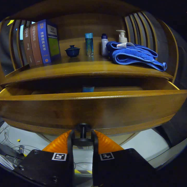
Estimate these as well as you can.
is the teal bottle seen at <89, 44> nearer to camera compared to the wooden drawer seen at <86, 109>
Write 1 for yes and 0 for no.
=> 0
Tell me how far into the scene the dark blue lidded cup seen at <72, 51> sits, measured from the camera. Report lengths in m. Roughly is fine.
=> 0.35 metres.
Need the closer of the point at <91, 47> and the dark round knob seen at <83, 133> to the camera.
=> It's the dark round knob seen at <83, 133>.
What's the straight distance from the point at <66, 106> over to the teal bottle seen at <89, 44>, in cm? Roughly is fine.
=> Looks like 39 centimetres.
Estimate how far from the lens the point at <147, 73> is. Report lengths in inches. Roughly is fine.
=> The point at <147, 73> sits about 6 inches away.
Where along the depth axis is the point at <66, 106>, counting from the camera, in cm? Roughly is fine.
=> The point at <66, 106> sits about 10 centimetres away.
